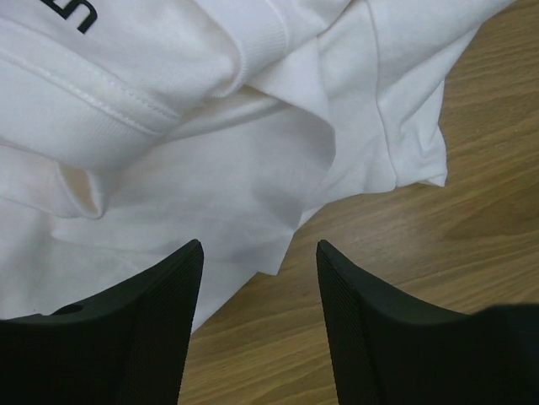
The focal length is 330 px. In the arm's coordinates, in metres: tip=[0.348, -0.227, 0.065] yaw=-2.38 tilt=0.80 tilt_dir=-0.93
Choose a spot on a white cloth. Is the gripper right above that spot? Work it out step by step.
White cloth: pixel (174, 122)
Spot straight below the gripper: (253, 236)
Gap right in the image ≈ -0.030 m
Gap up in the image ≈ 0.051 m
Image right, in the arm's axes = (cos(yaw), sin(yaw)) = (cos(-2.38), sin(-2.38)) = (-0.724, -0.690)
Image up, in the arm's axes = (-sin(yaw), cos(yaw)) = (0.690, -0.724)
Move = gap right × image right + gap up × image up = -0.030 × (-0.724, -0.690) + 0.051 × (0.690, -0.724) = (0.057, -0.016) m
Target = tip + move = (0.348, -0.227) + (0.057, -0.016) = (0.405, -0.243) m
Length of the move = √(0.057² + (-0.016)²) = 0.059 m
Lined up (within 0.02 m)? 0.059 ≥ 0.02, so no
